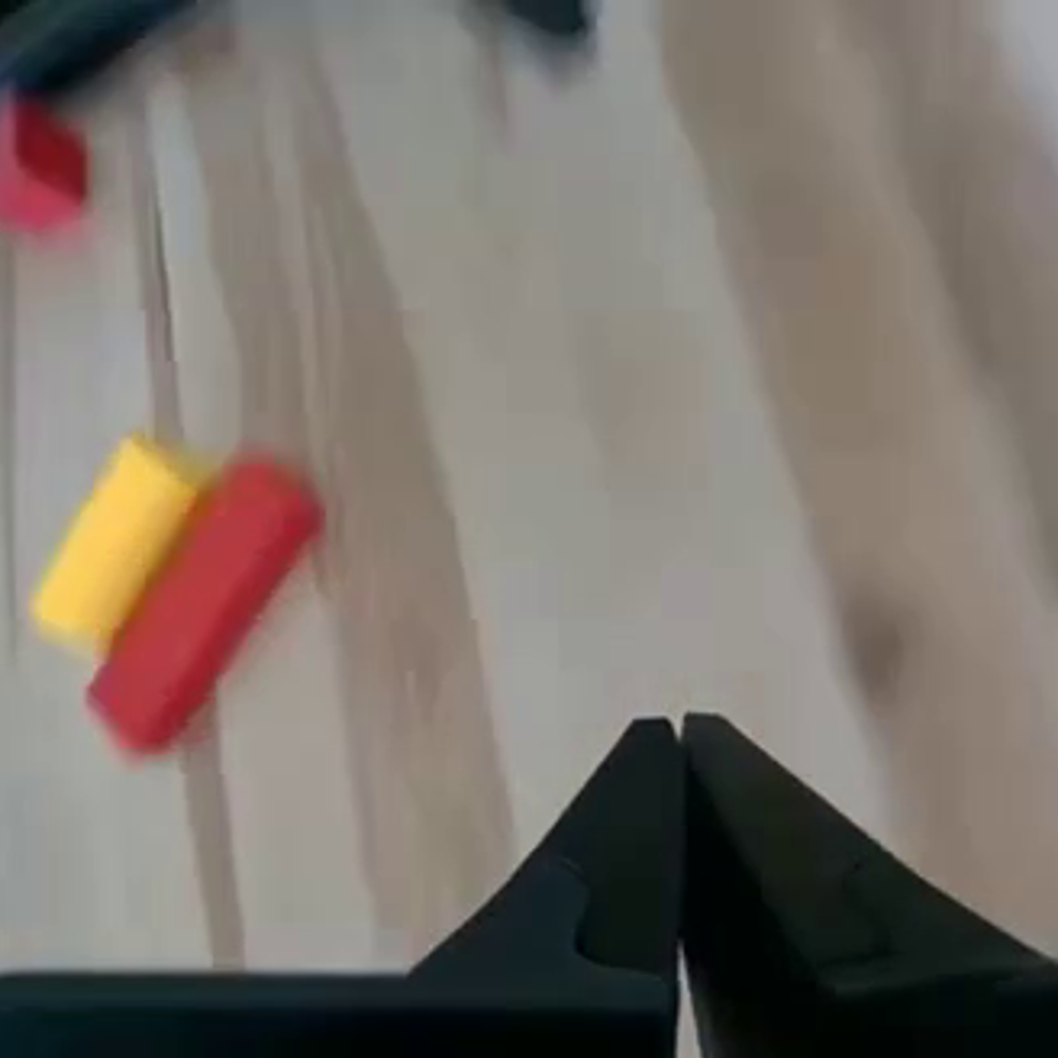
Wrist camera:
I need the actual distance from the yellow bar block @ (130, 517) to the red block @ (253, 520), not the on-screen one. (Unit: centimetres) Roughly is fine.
About 4 centimetres

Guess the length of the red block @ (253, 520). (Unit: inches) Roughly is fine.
About 4 inches

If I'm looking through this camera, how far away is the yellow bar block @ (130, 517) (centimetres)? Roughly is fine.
About 31 centimetres

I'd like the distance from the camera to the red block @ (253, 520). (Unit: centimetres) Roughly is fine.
About 30 centimetres

